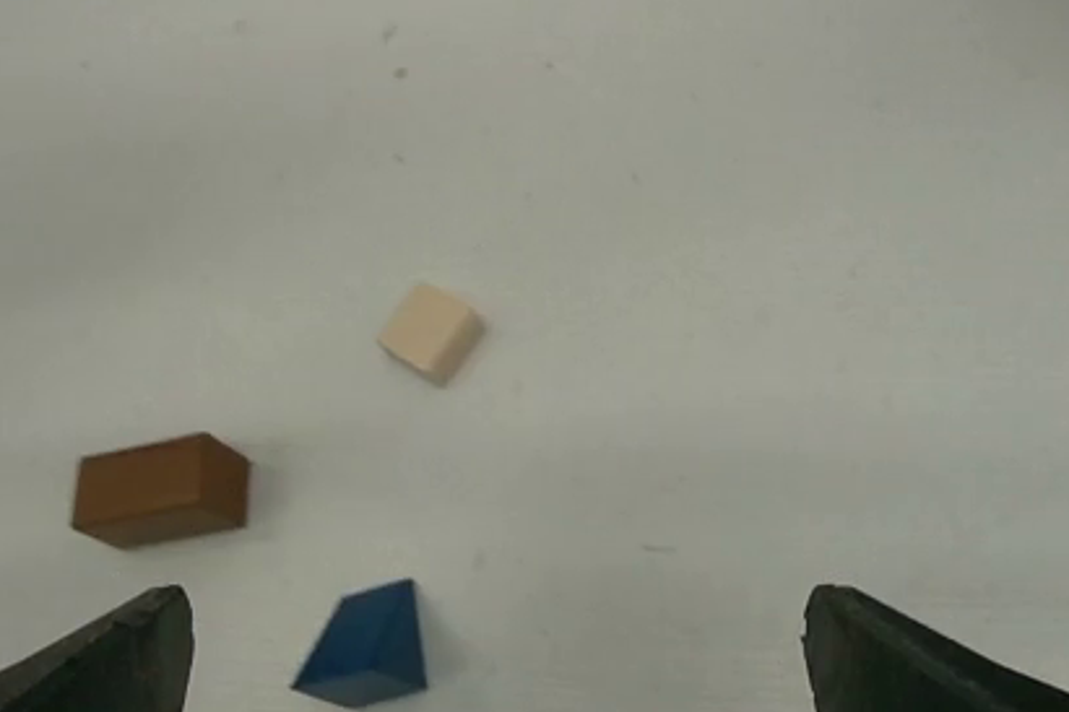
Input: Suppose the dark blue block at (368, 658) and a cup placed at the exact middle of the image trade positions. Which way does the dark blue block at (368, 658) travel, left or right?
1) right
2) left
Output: 1)
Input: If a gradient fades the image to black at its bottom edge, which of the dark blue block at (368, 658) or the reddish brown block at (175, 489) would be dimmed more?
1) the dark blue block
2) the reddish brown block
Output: 1)
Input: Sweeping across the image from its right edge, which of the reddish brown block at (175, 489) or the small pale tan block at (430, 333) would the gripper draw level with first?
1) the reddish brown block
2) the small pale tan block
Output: 2)
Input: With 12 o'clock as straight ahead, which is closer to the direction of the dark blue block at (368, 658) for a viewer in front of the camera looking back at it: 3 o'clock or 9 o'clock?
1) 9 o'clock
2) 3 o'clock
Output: 2)
